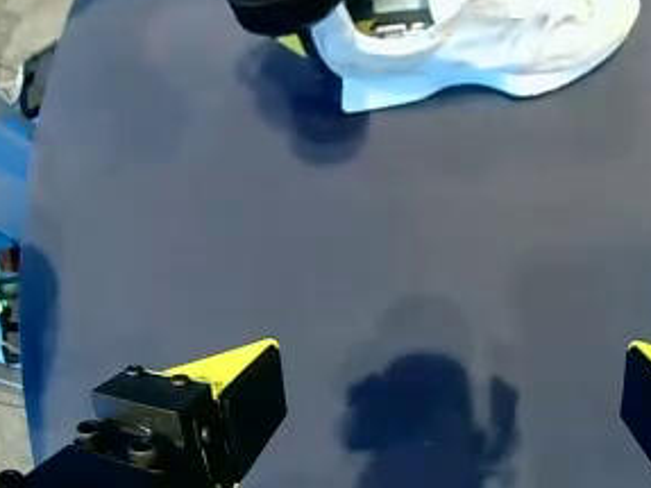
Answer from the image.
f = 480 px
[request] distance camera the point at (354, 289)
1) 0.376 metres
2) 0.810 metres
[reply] 1
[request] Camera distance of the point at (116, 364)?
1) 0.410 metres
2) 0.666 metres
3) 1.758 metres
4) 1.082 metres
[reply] 1
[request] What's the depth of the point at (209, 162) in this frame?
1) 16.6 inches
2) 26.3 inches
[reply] 1
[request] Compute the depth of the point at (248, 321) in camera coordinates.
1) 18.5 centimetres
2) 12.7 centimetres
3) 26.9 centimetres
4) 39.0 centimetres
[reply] 4
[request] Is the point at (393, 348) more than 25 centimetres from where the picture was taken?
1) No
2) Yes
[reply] 2
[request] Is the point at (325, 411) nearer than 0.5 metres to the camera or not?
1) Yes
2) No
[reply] 1
